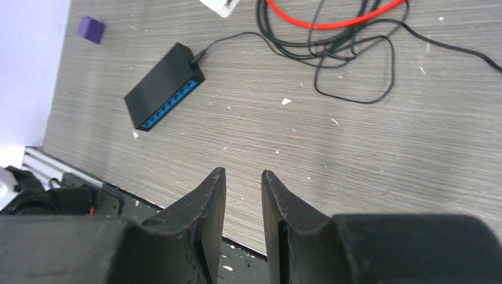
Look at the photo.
tcp to the black box at (171,80) along the approach axis, how far
Give it in centimeters. Just the number.

23.4

I need to center on the black box at (171,80). Shift left or right?

left

